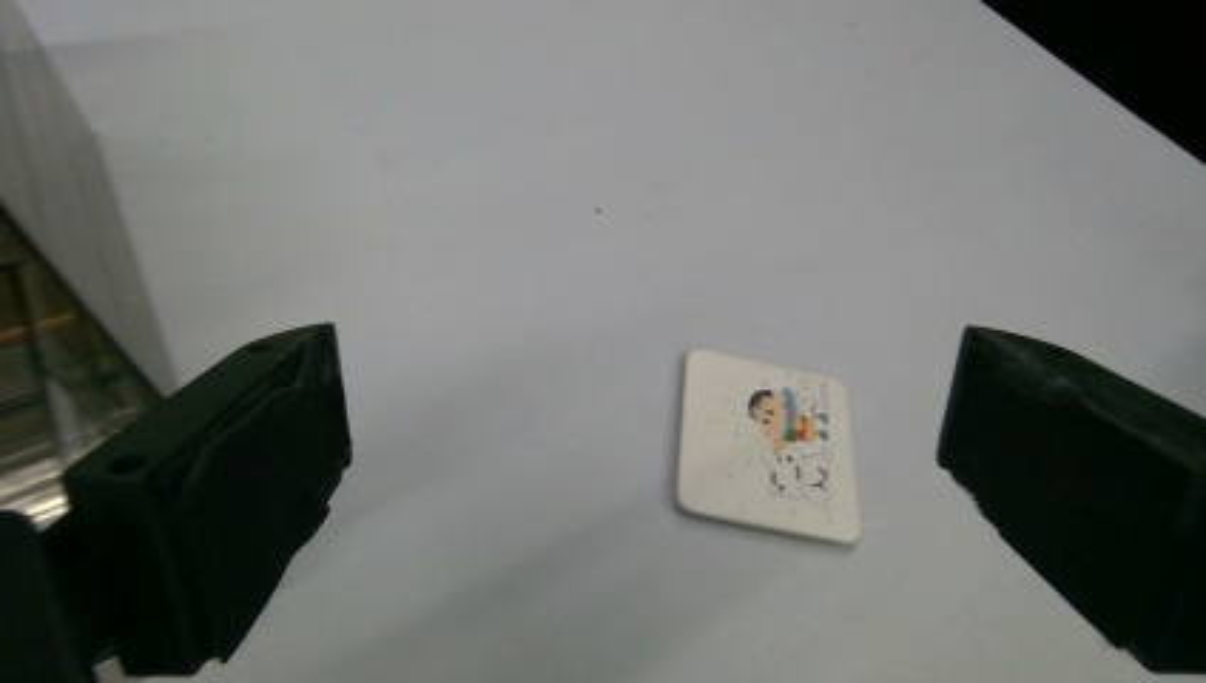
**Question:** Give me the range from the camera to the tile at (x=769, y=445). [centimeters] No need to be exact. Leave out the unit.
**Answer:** 19

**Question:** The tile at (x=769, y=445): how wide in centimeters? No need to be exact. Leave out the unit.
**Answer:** 6

